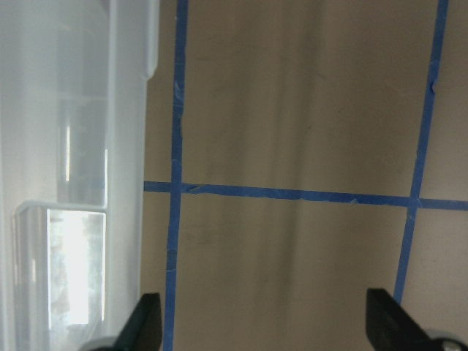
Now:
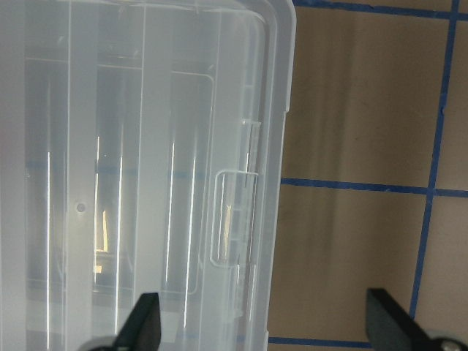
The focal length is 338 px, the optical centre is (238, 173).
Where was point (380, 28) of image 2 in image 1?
out of view
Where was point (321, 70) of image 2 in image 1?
[256, 23]
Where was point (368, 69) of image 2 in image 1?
[326, 23]
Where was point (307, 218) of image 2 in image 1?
[240, 241]
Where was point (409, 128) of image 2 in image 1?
[386, 112]
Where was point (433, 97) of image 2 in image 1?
[419, 67]
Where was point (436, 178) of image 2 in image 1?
[421, 184]
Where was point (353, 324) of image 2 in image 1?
out of view
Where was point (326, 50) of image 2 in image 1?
out of view
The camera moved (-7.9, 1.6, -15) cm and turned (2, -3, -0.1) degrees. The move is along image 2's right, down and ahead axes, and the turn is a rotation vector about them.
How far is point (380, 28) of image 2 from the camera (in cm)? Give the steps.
In image 1: out of view, so can't triangulate
Depth ≈ 44.8 cm
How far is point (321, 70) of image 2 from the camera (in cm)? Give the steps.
In image 1: (256, 23)
Lens distortion: small
Corrected for the turn = (256, 23) rotated by (-2, 3, 0.1) degrees = (274, 36)
Parallax in x = 274 − 321 = -47 px
Pixels from centre = 274 − 238 = 36 px
Depth = (focal length × move right − pixels from centre × move ahead) / parallax = (338 × (-7.9) − 36 × (-15)) / (-47) = (-2670.2 − (-540)) / (-47) = -2130.2 / (-47) = 45.3 cm
